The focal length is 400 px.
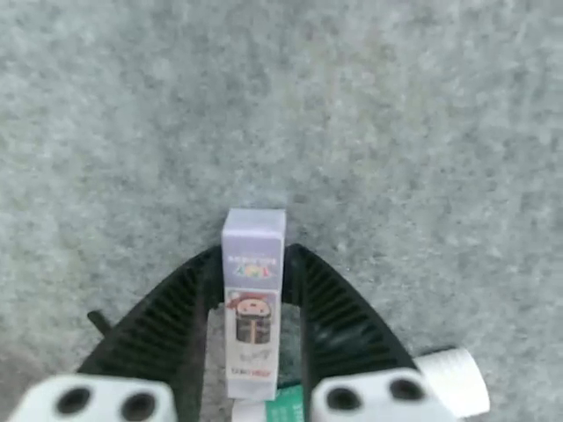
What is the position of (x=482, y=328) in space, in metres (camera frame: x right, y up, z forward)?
(0.067, -0.040, 0.130)

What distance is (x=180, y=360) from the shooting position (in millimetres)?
86

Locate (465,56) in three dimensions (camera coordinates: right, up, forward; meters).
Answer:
(0.045, 0.035, 0.094)

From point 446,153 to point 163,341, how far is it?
0.275ft

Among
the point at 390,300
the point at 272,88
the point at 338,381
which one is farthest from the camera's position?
the point at 390,300

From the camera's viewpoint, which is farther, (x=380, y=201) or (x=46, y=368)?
(x=46, y=368)

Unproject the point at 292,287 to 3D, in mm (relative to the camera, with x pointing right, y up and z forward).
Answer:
(5, -23, 113)

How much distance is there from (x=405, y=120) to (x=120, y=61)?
0.234 feet

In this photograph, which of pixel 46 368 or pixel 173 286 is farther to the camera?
pixel 46 368

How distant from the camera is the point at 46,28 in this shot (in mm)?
93

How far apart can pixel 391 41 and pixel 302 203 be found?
0.046 metres

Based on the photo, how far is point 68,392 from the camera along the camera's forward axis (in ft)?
0.239

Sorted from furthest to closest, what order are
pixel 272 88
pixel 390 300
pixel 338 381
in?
pixel 390 300 → pixel 272 88 → pixel 338 381

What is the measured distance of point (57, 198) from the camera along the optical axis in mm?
112

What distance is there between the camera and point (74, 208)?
4.44 inches

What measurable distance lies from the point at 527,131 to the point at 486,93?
16mm

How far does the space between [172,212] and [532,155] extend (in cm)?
9.8

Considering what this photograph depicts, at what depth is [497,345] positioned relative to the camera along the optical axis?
13.3 cm

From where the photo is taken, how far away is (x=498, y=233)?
0.115 meters

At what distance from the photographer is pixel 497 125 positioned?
101 mm

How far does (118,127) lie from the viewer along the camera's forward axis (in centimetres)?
10.3

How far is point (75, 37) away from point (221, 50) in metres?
0.034

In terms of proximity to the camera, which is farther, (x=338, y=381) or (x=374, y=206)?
(x=374, y=206)
